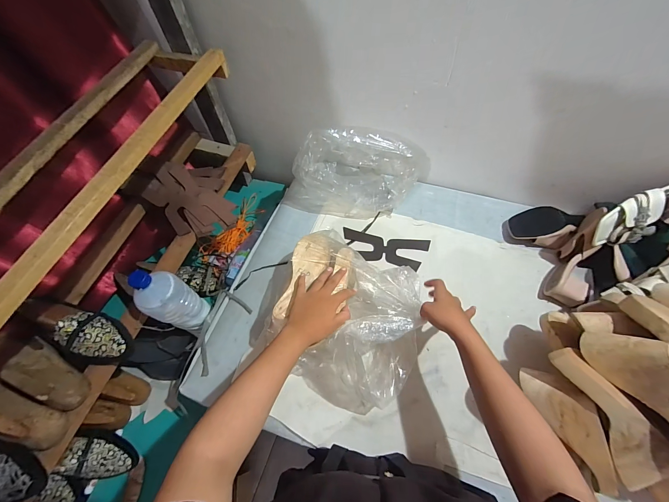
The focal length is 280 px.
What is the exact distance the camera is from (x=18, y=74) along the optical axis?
1.620ft

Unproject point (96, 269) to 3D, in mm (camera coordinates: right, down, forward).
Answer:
(-534, 41, 639)

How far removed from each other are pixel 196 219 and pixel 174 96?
264 mm

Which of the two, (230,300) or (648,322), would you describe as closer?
(648,322)

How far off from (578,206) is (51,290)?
4.155ft

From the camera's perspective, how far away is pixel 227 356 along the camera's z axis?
23.17 inches

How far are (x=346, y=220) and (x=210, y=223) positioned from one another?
341mm

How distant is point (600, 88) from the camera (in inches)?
21.08

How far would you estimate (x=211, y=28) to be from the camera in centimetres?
62.8

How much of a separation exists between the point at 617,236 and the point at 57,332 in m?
1.07

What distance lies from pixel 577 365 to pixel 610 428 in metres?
0.11

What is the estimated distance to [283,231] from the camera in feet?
2.45

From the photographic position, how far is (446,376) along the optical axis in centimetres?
56.5

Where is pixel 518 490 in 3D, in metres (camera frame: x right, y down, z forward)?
(0.213, 0.277, 0.329)

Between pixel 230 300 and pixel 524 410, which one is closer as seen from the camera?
pixel 524 410

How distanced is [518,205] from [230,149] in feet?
2.70

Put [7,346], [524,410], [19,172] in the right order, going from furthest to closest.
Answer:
[7,346], [19,172], [524,410]

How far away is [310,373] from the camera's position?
57.3 cm

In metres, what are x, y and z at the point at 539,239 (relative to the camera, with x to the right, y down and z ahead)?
(0.490, -0.026, 0.680)

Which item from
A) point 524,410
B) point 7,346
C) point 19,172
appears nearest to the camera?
point 524,410

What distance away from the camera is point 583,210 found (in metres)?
0.70

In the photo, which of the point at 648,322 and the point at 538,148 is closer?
the point at 648,322

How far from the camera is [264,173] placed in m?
1.00
